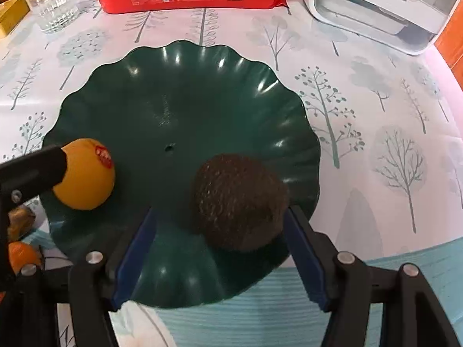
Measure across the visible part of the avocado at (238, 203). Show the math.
True span ≈ 6.0 cm
Endpoints: (235, 251), (243, 155)
Span in the image = √((243 - 235)² + (251 - 155)²) = 96 px
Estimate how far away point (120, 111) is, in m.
0.22
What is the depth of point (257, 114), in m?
0.22
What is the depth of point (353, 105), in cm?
24.2
